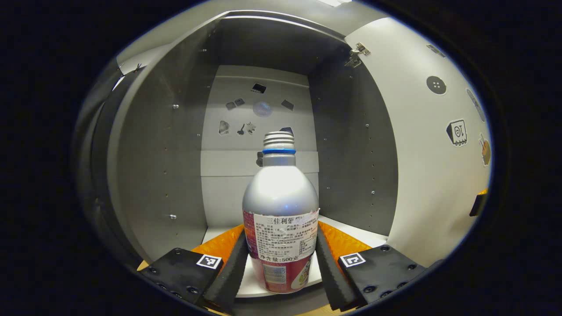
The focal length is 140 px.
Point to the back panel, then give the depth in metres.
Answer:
[259,109], 0.421 metres

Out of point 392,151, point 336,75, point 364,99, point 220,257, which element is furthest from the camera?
point 336,75

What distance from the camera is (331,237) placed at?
98 mm

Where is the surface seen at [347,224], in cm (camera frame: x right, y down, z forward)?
(18.4, 19.7, 30.9)

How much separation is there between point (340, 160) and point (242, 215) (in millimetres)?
324

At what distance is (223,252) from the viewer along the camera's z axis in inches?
3.10

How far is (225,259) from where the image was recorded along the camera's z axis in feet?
0.230

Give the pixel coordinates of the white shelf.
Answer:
[252, 282]

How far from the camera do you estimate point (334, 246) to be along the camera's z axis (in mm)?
83

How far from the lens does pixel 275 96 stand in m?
0.446

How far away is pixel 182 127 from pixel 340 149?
1.229 ft

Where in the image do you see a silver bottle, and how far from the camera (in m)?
(281,197), 0.089 m

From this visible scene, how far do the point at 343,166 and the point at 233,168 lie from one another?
0.297 meters

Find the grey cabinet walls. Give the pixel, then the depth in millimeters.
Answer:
(162, 167), 132 millimeters

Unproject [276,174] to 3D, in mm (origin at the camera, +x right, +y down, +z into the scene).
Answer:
(-2, 11, 99)

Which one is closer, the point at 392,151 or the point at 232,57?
the point at 392,151

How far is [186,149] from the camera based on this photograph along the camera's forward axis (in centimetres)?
22.9

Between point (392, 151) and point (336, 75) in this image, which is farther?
point (336, 75)

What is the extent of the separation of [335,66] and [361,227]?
0.532m

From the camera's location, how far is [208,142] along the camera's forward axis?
359mm

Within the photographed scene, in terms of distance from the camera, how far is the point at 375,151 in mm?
248
